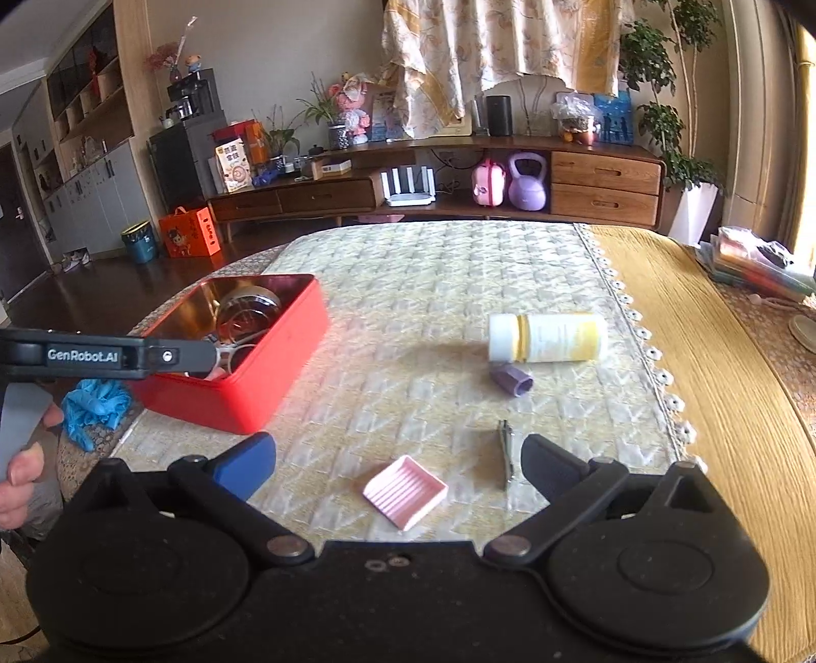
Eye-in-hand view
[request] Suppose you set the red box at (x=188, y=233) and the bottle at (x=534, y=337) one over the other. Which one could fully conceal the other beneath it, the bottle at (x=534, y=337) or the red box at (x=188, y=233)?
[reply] the red box
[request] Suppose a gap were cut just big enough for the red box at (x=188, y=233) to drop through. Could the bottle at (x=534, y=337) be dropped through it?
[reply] yes
